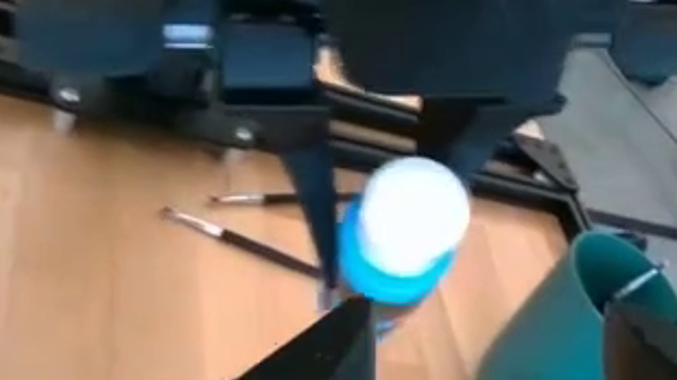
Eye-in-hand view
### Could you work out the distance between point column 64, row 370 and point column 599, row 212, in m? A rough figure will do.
2.3 metres

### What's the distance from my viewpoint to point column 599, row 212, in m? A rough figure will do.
2.4 metres

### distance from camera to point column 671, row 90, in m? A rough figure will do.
3.5 metres

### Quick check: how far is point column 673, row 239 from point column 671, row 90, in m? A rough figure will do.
1.3 metres

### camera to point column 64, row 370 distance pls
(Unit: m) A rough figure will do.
0.4 metres

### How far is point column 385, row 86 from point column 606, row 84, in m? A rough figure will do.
3.3 metres

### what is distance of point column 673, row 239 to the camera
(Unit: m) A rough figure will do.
2.5 metres

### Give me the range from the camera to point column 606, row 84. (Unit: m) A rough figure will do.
3.2 metres

